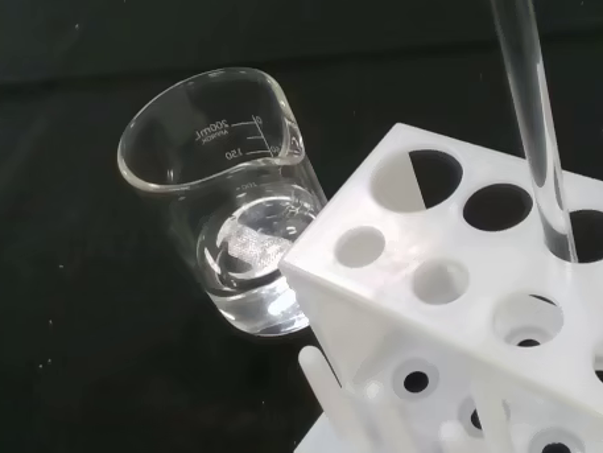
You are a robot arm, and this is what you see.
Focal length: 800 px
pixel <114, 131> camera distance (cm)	50.0
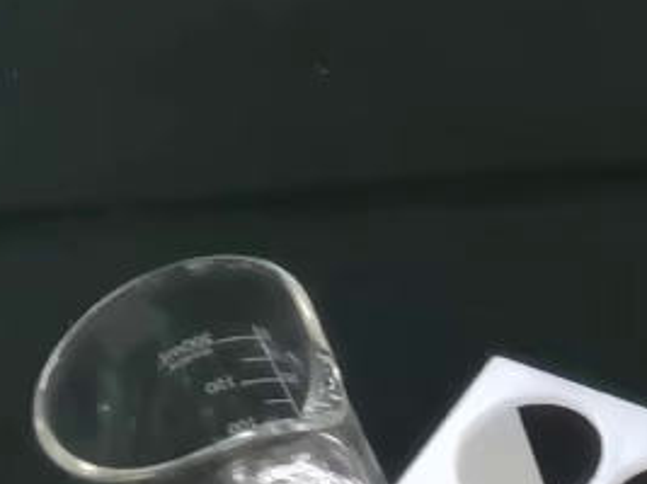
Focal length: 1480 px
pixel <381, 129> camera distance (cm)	55.4
